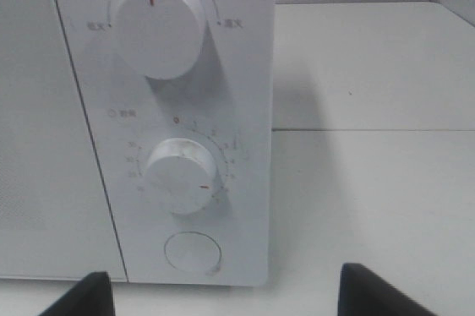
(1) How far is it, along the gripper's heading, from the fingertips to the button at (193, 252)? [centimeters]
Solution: 12.8 cm
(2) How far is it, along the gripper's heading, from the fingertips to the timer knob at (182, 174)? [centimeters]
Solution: 9.8 cm
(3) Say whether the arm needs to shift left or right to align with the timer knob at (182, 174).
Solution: left
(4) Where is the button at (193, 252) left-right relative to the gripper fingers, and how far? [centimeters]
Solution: left by 1.3 cm
